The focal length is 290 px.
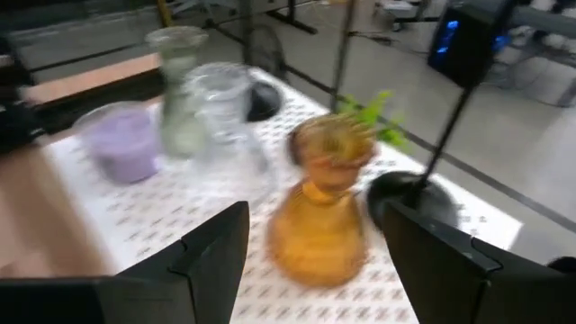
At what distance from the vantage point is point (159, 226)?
7.94 inches

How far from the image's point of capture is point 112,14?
10.744ft

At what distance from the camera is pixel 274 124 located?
291 millimetres

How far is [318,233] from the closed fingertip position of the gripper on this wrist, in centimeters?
6.8

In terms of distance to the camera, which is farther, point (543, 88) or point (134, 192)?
point (543, 88)

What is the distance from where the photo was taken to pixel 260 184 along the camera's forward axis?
235 mm

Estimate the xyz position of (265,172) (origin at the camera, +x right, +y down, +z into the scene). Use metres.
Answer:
(-0.024, 0.007, 0.246)

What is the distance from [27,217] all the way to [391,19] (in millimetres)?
3819

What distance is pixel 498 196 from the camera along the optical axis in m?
1.523

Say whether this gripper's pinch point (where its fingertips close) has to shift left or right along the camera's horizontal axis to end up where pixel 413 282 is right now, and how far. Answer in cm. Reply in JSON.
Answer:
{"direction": "right", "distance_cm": 2.5}

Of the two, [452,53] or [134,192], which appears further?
[452,53]

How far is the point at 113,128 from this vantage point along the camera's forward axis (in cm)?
21.6

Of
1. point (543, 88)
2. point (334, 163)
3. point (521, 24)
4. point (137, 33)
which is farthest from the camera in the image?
point (137, 33)

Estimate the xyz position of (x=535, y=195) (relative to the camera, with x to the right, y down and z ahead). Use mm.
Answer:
(1296, 169, 1556)

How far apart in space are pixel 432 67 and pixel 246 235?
10.018 feet

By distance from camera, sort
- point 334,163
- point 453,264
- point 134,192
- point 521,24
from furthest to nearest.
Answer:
1. point 521,24
2. point 134,192
3. point 334,163
4. point 453,264

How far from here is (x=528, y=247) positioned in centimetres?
131.8

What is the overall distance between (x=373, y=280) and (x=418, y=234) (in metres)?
0.115

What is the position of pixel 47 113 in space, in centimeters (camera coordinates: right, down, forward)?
(-42.6, -8.7, 50.1)

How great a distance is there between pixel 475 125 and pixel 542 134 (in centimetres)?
44.6

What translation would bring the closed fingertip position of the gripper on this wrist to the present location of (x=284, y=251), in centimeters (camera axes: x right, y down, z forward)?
(-1.6, 3.5, 6.9)

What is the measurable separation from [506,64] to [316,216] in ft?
10.506

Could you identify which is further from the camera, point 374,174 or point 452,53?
point 452,53

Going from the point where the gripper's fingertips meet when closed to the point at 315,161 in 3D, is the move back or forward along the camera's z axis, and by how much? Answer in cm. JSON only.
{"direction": "forward", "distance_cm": 3.3}

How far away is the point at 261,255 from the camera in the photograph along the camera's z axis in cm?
19.1

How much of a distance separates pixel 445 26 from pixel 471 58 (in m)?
0.399

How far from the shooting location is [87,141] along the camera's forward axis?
0.203 metres
